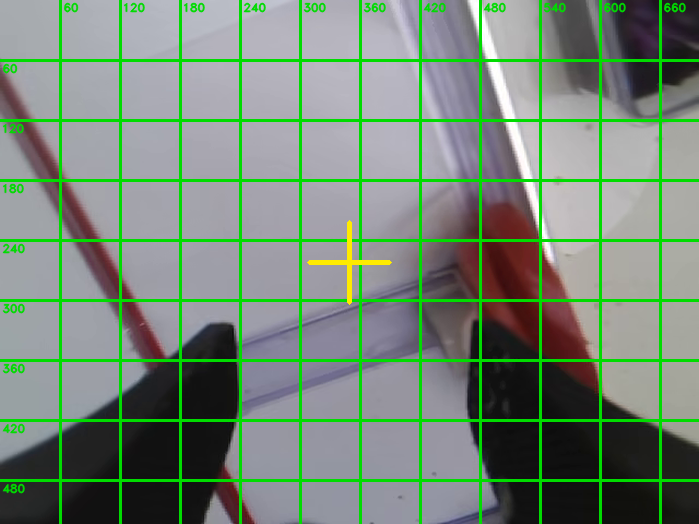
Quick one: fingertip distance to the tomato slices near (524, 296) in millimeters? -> 83
